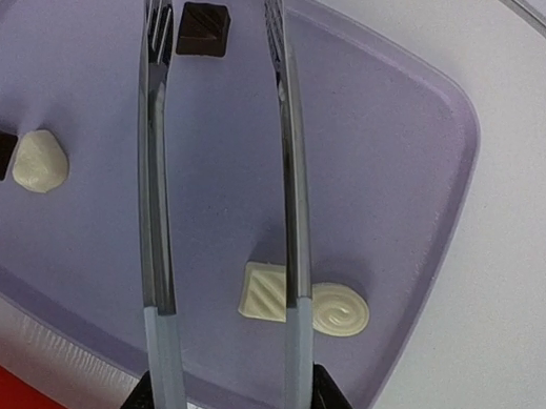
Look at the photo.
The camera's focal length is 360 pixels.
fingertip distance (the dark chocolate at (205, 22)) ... 16 centimetres
